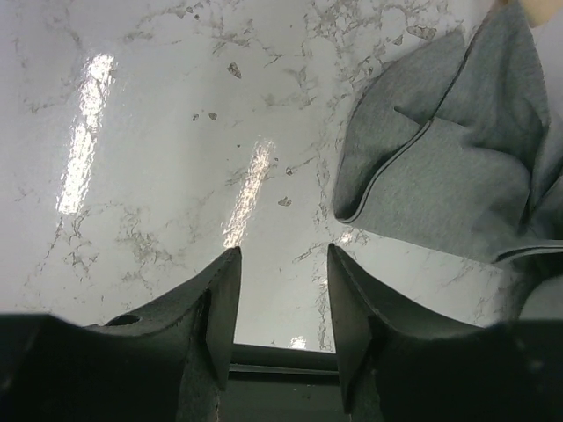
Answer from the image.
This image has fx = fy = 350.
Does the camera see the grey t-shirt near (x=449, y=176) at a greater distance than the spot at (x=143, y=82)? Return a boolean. True
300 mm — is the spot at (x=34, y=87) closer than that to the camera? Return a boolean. True
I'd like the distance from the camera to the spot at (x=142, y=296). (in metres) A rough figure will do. 0.27 m or so.
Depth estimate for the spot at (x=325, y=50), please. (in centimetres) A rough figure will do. It's 24 cm away.
